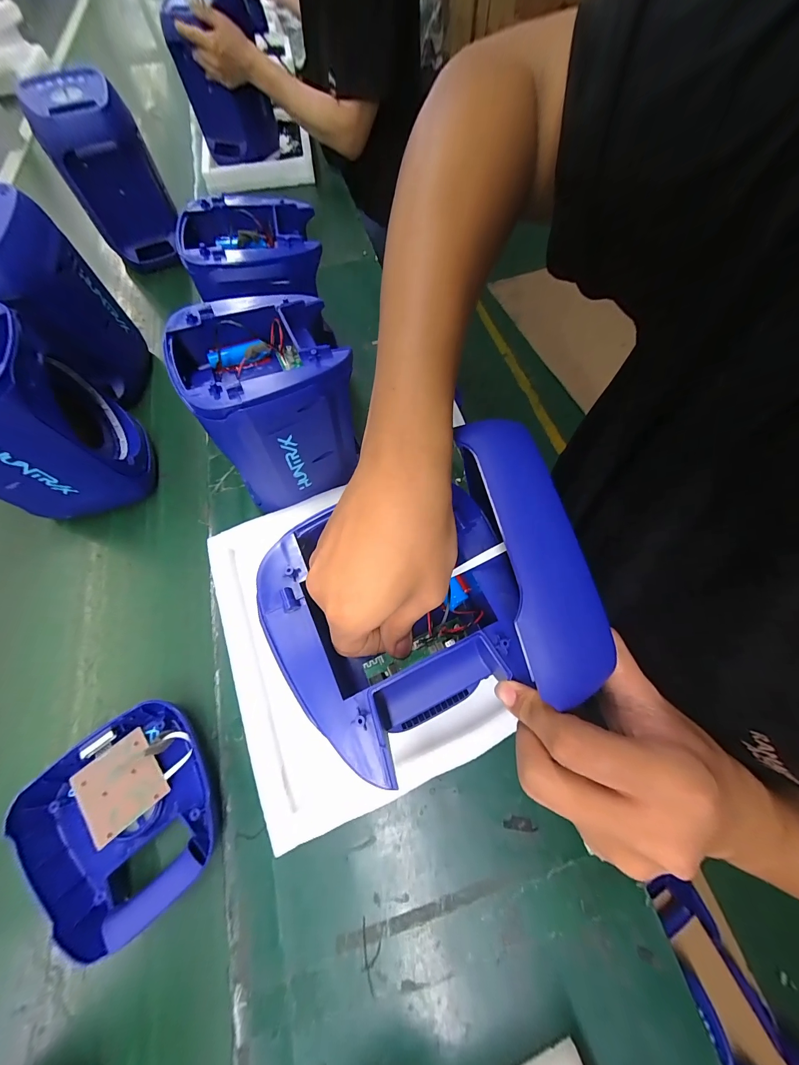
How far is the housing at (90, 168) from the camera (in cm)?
70.7
